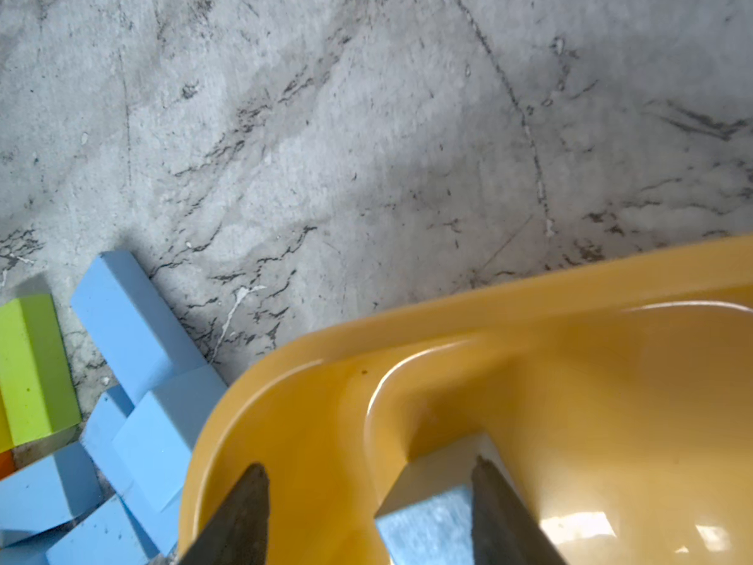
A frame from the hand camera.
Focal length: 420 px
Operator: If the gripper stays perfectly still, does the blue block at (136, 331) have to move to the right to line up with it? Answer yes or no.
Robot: Yes
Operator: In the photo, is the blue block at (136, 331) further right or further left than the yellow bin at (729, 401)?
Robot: left
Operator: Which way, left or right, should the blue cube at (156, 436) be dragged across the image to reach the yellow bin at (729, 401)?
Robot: right
